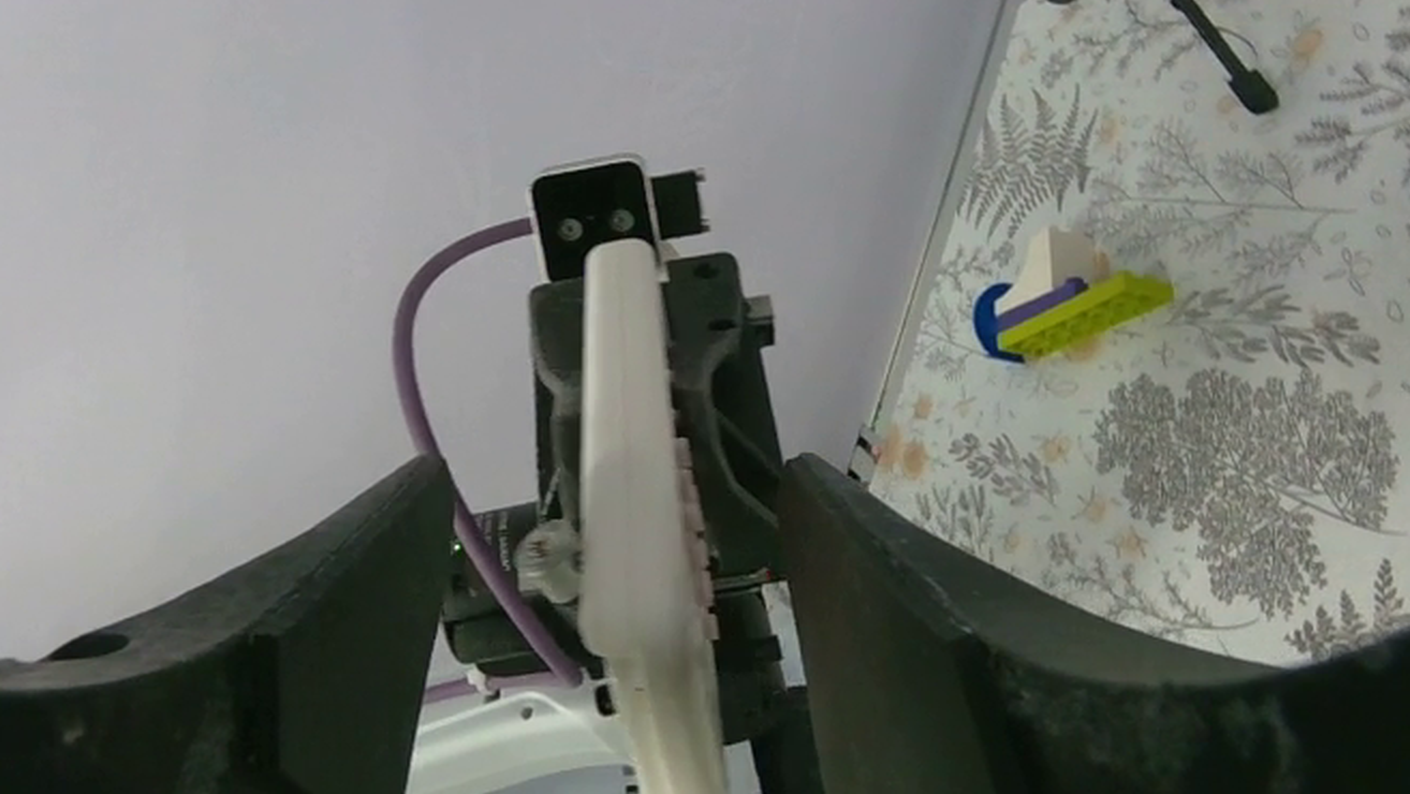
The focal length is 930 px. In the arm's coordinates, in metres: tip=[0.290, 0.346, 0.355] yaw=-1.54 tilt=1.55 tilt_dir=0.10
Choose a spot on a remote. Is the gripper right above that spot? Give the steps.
Remote: at (649, 692)
Going straight down, the gripper lands at: (643, 476)
Offset right in the picture ~ 0.001 m
Offset up in the picture ~ -0.035 m
Picture right, in the arm's axes = (cos(yaw), sin(yaw)) = (cos(-1.54), sin(-1.54)) = (0.031, -1.000)
Picture up, in the arm's axes = (-sin(yaw), cos(yaw)) = (1.000, 0.031)
Move = offset right * picture right + offset up * picture up = 0.001 * (0.031, -1.000) + (-0.035) * (1.000, 0.031) = (-0.035, -0.002) m
New position = tip + move = (0.290, 0.346) + (-0.035, -0.002) = (0.255, 0.344) m
Distance to move = sqrt((-0.035)**2 + (-0.002)**2) = 0.035 m
Lined up (within 0.02 m)? 0.035 >= 0.02, so no
